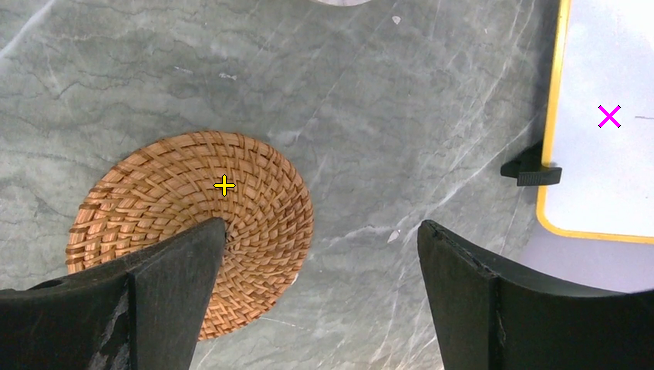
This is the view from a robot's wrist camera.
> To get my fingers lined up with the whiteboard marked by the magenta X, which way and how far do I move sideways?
right 197 mm
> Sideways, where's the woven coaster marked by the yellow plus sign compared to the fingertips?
left 42 mm
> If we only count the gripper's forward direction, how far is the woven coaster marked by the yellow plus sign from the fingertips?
~12 mm
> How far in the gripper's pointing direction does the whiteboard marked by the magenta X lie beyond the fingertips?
~103 mm
